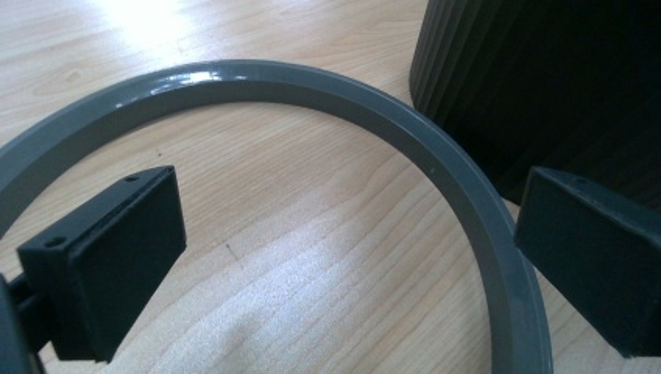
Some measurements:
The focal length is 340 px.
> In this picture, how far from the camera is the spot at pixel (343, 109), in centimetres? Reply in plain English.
From where the picture was taken, the spot at pixel (343, 109) is about 21.0 cm away.
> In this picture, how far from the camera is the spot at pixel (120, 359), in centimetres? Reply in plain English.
Relative to the camera, the spot at pixel (120, 359) sits at a depth of 13.3 cm.
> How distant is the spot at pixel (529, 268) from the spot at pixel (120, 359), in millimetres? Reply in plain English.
The segment joining the spot at pixel (120, 359) and the spot at pixel (529, 268) has a length of 174 mm.
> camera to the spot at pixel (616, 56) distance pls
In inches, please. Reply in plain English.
Relative to the camera, the spot at pixel (616, 56) sits at a depth of 4.7 in.
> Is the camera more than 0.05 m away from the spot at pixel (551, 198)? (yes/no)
Yes.
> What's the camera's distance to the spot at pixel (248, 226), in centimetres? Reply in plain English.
The spot at pixel (248, 226) appears at a camera distance of 16.9 cm.
